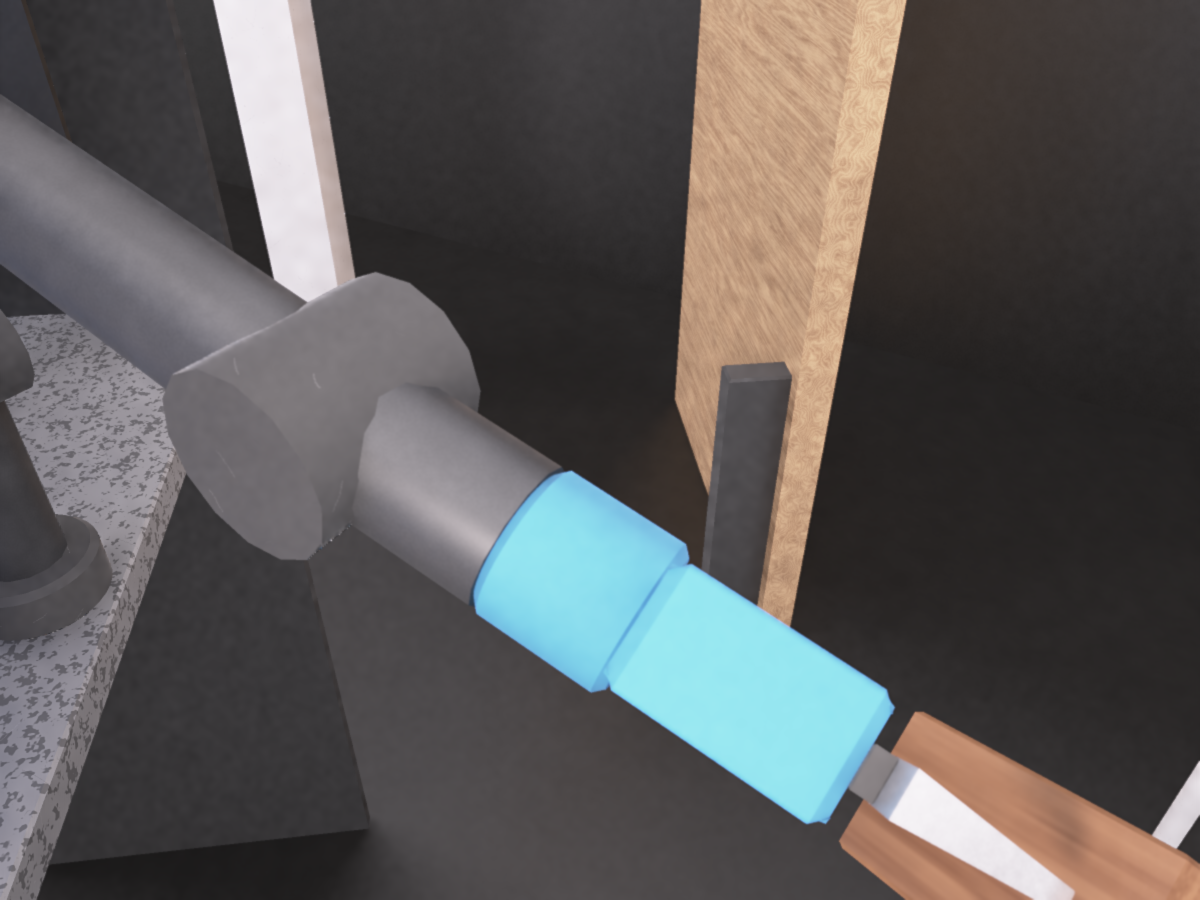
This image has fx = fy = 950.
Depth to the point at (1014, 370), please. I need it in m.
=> 2.404 m.
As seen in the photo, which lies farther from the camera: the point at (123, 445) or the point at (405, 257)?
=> The point at (405, 257).
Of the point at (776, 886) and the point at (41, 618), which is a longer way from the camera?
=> The point at (776, 886).
